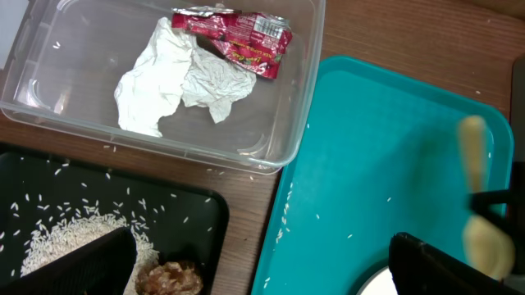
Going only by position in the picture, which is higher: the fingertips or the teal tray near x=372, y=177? The teal tray near x=372, y=177 is higher in the picture.
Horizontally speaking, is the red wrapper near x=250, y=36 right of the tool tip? No.
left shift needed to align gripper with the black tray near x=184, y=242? Yes.
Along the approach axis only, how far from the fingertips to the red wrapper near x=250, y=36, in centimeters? The forward distance from the fingertips along the approach axis to the red wrapper near x=250, y=36 is 27.1 cm.
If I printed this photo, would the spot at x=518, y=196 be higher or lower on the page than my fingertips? The spot at x=518, y=196 is higher in the photo.
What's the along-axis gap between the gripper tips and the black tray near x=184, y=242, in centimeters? For the fingertips to be even with the black tray near x=184, y=242, the arm must advance 15.3 cm.
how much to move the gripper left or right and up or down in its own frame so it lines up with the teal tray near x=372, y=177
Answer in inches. The in-plane displacement from the gripper axis to the teal tray near x=372, y=177 amounts to 5.6 in right and 4.5 in down.
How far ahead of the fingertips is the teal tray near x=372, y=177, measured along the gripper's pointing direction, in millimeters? To be level with the teal tray near x=372, y=177, the gripper must still advance 223 mm.
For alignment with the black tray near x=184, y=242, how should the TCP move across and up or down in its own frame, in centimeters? To line the gripper up with the black tray near x=184, y=242 in its own frame, it should move 8.8 cm left and 15.7 cm down.
